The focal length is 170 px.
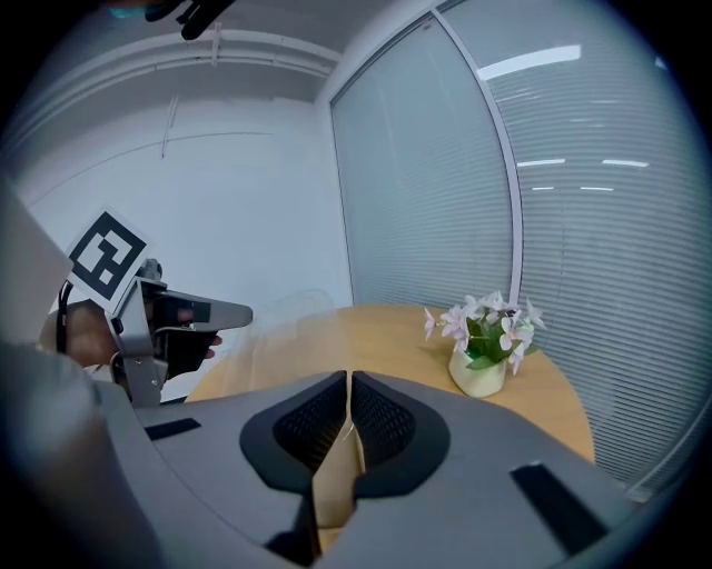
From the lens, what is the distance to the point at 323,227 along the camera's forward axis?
46.10 inches

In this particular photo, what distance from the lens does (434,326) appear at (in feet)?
1.12

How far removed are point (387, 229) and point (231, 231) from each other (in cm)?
99.9

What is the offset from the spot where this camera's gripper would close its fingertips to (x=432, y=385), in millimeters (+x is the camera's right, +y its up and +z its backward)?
(171, -161, -206)

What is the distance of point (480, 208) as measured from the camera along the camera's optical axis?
1.720 ft

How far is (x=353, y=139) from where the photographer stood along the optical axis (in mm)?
914

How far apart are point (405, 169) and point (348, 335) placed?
0.81m

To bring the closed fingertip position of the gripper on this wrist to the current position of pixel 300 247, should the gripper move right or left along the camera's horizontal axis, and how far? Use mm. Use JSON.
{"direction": "left", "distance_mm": 382}

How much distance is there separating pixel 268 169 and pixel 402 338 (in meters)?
1.37

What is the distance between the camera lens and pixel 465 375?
0.27m

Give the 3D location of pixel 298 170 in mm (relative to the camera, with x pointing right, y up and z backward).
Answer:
(-430, 868, -1083)

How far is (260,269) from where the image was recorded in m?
1.05

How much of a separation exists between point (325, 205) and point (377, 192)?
0.44 m

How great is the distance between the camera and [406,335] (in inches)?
20.96

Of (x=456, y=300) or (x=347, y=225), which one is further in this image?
(x=347, y=225)

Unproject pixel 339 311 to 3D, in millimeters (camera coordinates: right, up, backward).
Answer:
(-77, -126, -799)

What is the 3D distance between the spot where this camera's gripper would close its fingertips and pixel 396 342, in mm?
431

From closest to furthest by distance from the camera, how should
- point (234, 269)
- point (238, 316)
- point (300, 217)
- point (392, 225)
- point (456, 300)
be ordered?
1. point (238, 316)
2. point (456, 300)
3. point (392, 225)
4. point (234, 269)
5. point (300, 217)

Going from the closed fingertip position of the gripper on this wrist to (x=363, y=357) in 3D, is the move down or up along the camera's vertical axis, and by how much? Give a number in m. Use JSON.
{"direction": "down", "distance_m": 0.145}

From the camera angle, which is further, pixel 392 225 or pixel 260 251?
pixel 260 251

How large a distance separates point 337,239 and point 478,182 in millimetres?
937

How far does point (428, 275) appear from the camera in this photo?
0.78m

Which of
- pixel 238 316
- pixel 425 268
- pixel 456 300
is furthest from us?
pixel 425 268

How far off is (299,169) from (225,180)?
542mm

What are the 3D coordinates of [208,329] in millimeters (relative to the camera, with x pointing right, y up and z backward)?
(-142, -42, -129)

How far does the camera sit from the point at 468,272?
62.2cm

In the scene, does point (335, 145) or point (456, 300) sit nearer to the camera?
point (456, 300)
